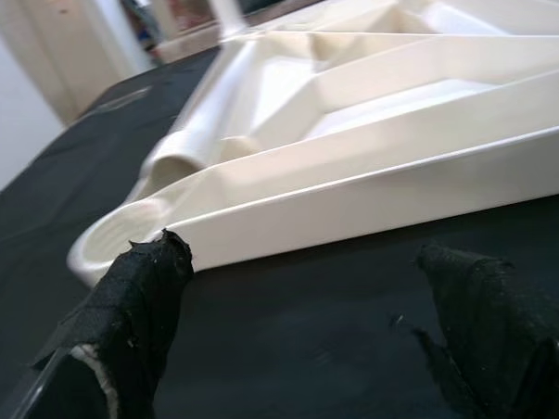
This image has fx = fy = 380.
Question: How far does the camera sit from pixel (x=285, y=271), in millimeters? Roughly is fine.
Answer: 193 millimetres.

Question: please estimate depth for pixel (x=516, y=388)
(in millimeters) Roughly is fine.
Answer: 66 millimetres.

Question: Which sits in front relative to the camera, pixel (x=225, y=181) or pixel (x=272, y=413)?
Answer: Pixel (x=272, y=413).

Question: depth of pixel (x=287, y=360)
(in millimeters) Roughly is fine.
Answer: 155 millimetres.

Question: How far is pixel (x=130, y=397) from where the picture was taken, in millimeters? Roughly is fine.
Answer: 68 millimetres.

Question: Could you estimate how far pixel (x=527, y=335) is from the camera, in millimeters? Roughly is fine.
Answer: 63 millimetres.

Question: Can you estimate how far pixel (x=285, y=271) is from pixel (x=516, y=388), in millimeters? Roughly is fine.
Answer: 132 millimetres.

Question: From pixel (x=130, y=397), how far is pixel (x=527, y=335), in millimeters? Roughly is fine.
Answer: 69 millimetres.

